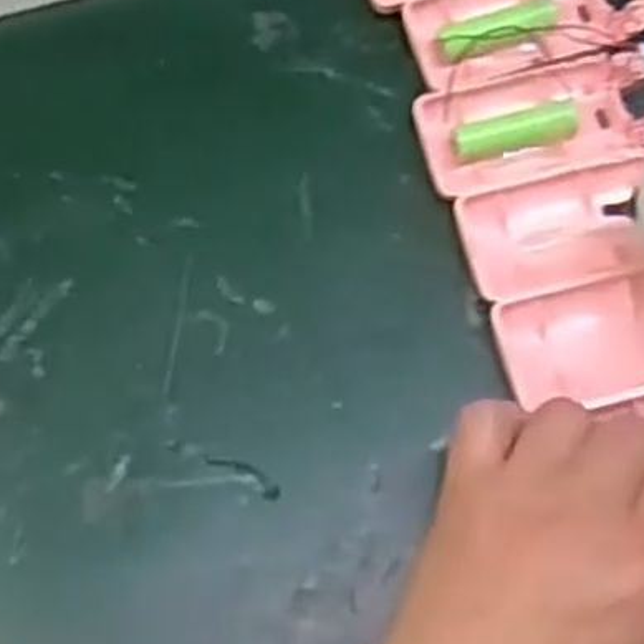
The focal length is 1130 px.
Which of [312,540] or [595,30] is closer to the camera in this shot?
[312,540]

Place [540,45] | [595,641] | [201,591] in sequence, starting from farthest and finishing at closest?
[540,45] > [201,591] > [595,641]

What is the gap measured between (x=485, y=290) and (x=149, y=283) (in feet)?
0.425

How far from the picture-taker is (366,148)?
1.496ft

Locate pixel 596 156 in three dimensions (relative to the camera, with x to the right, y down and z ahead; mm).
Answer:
(108, -65, 439)

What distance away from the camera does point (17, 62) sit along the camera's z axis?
0.469 metres

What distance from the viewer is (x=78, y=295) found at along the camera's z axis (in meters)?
0.437

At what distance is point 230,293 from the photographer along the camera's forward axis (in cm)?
43.8

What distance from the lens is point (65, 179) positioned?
453 mm

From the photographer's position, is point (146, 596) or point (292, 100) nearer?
point (146, 596)

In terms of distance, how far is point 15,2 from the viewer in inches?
18.75

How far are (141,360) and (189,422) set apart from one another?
0.101 feet

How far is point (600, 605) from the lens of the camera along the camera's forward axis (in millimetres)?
323

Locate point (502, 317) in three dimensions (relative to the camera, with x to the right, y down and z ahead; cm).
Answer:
(6.7, -0.2, 42.0)

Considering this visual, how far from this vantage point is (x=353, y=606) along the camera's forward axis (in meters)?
0.399

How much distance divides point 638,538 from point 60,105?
11.17 inches

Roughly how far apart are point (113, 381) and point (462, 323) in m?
0.134

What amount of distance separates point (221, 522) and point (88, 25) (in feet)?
0.715

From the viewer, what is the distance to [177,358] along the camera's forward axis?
0.429 m

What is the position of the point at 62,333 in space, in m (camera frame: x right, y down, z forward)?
(-0.100, 0.004, 0.433)

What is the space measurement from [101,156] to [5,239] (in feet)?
0.166

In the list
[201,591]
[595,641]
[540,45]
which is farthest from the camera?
[540,45]

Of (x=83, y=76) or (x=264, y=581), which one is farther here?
(x=83, y=76)
